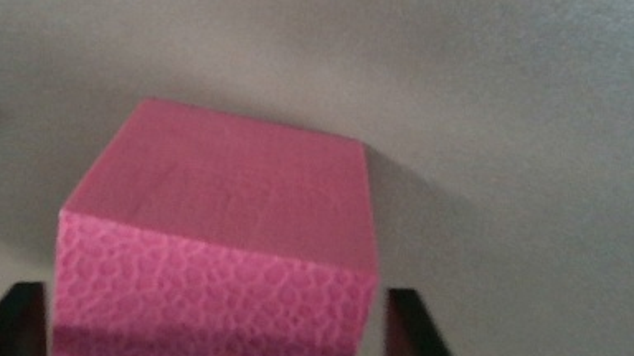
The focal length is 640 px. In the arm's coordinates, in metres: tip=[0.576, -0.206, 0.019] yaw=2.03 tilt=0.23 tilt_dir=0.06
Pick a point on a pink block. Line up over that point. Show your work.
Pink block: at (215, 294)
Spot straight below the gripper: (216, 326)
Error right in the image: about 0.007 m
Error up in the image: about 0.034 m
Image right, in the arm's axes = (cos(yaw), sin(yaw)) = (cos(2.03), sin(2.03)) = (-0.443, 0.896)
Image up, in the arm's axes = (-sin(yaw), cos(yaw)) = (-0.896, -0.443)
Move = error right * image right + error up * image up = 0.007 * (-0.443, 0.896) + 0.034 * (-0.896, -0.443) = (-0.034, -0.009) m
Target = tip + move = (0.576, -0.206) + (-0.034, -0.009) = (0.542, -0.215) m
Distance to move = sqrt((-0.034)^2 + (-0.009)^2) = 0.035 m
Lined up already (within 0.02 m)? 0.035 >= 0.02, so no
